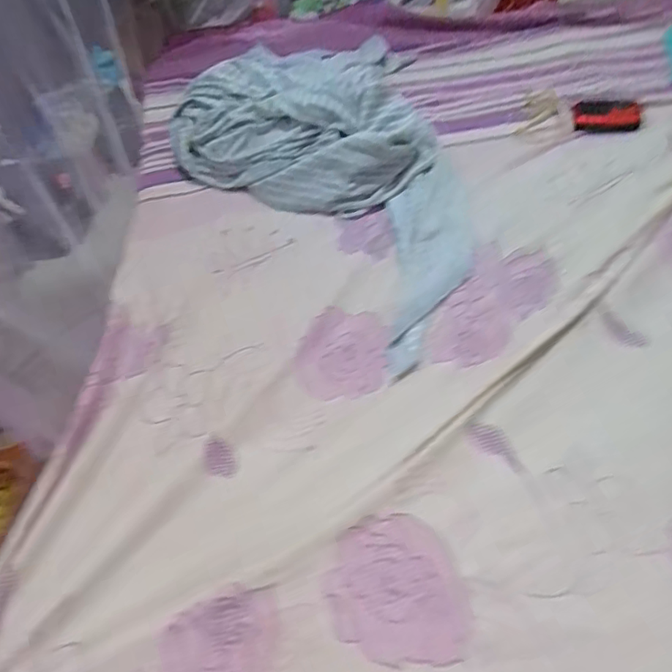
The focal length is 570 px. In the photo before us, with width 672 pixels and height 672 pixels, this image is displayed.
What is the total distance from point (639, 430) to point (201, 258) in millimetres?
639

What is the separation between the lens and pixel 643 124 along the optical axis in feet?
3.291

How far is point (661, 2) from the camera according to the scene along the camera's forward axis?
1.229 m

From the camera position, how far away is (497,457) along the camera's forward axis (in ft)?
2.180

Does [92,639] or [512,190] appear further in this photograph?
[512,190]

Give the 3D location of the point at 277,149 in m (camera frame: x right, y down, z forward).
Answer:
(-0.097, -0.307, 0.946)

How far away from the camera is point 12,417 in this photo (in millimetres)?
1278

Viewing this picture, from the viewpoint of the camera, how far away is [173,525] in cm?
62.6

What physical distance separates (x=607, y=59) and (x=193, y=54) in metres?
0.819

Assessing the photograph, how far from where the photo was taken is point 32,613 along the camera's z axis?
22.23 inches

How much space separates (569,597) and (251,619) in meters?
0.315

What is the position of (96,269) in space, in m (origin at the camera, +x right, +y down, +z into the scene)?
(-0.703, -0.195, 1.689)

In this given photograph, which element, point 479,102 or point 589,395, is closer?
point 589,395

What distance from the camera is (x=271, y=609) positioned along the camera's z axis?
22.31 inches

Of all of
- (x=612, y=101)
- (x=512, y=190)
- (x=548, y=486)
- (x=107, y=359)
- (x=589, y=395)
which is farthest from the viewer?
(x=612, y=101)

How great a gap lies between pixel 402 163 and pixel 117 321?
1.677ft

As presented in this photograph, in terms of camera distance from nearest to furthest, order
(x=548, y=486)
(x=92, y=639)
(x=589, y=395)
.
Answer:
(x=92, y=639) → (x=548, y=486) → (x=589, y=395)

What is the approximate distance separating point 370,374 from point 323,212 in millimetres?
314

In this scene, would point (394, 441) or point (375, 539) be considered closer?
point (375, 539)

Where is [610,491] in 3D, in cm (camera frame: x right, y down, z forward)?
(30.5, 17.3, 63.9)

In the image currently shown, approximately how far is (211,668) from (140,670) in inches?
2.57

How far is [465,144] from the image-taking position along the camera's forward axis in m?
1.027

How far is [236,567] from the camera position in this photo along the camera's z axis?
59.3 cm
